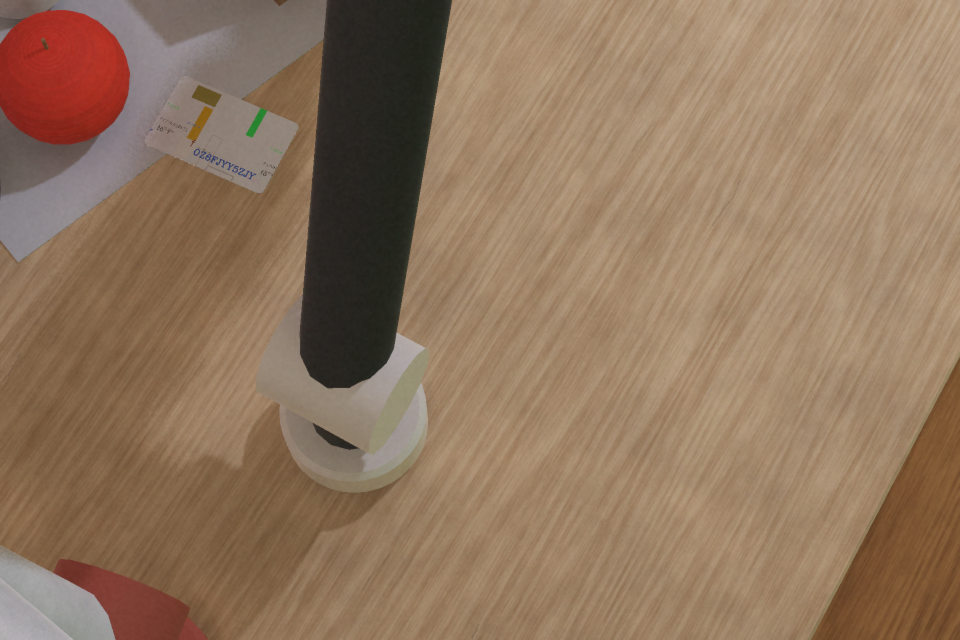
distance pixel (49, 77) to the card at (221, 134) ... 12 cm.
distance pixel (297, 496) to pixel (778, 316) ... 32 cm.
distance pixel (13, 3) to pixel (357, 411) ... 40 cm.
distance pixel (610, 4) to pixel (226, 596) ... 46 cm.
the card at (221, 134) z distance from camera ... 113 cm.
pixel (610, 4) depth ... 116 cm.
